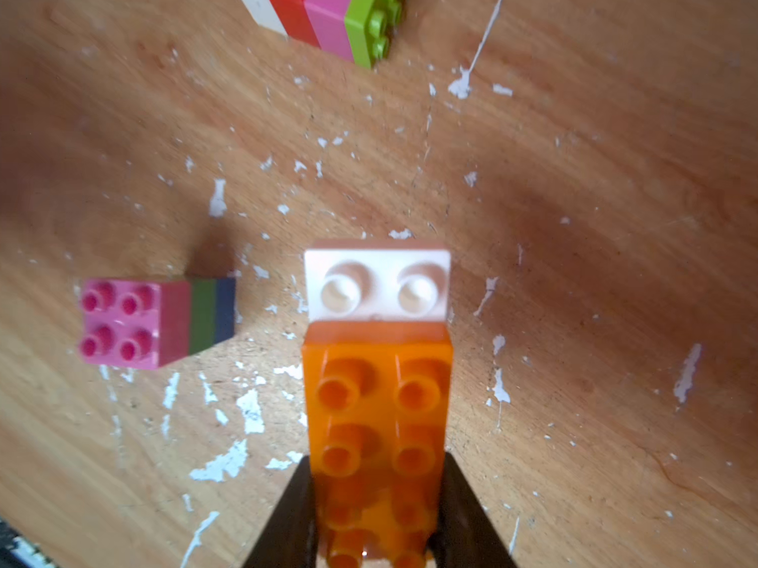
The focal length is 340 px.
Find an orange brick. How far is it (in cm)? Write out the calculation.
Position in the image: (376, 404)
Edges: (375, 558), (377, 321)
Size in the image = sqrt((377 - 375)^2 + (558 - 321)^2) = 237 px
Real size: about 5.5 cm
Depth = focal length * real size / size in the image = 340 * 5.5 / 237 = 7.9 cm
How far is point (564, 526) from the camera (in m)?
0.17
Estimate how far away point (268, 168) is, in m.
0.18
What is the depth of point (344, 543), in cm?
8.1
